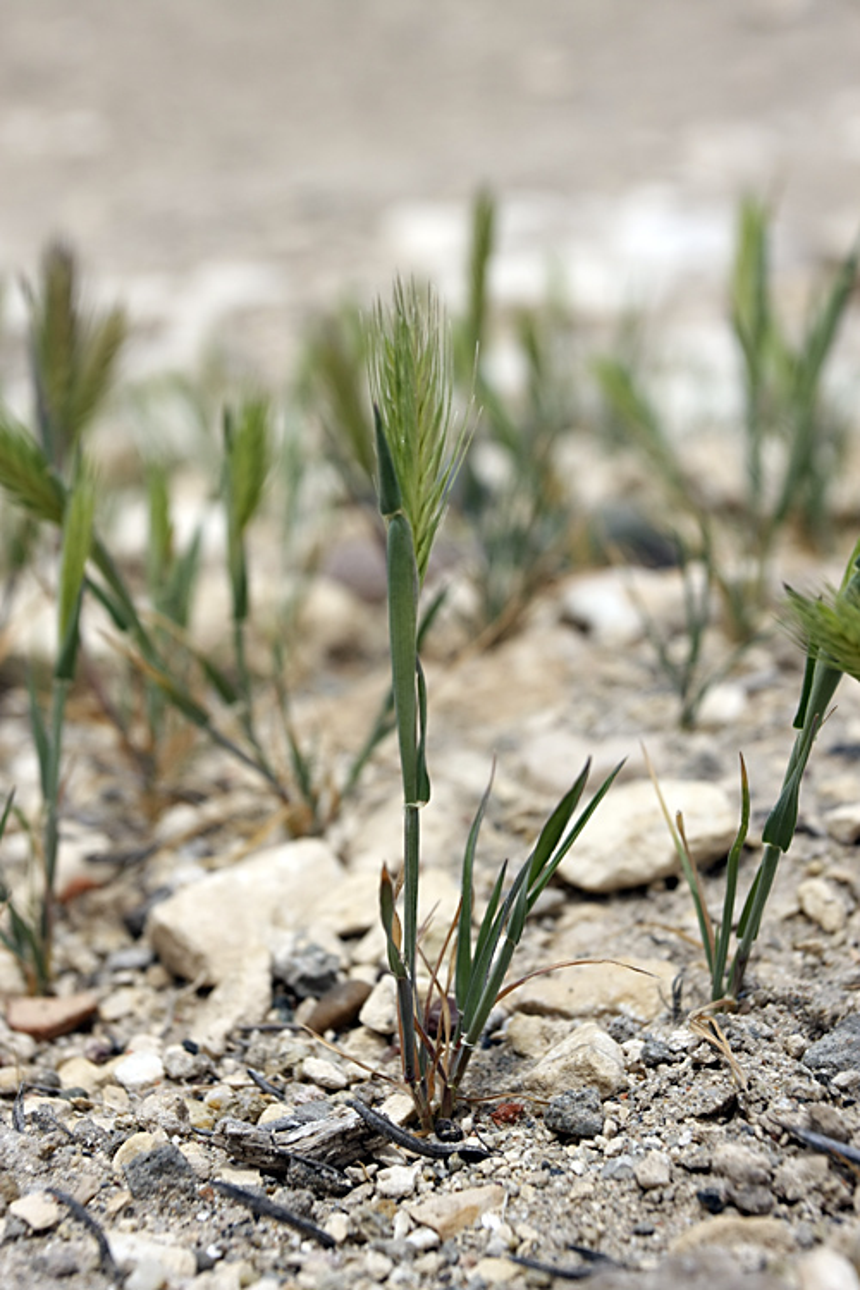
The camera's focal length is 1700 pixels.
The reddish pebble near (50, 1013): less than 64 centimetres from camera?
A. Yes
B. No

A.

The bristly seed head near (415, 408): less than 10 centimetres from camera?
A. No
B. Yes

A.

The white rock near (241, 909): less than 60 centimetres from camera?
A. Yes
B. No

A.

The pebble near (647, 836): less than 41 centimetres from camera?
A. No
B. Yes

B.

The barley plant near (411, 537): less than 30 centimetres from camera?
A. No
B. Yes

B.

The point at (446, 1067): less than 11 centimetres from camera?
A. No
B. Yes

A.

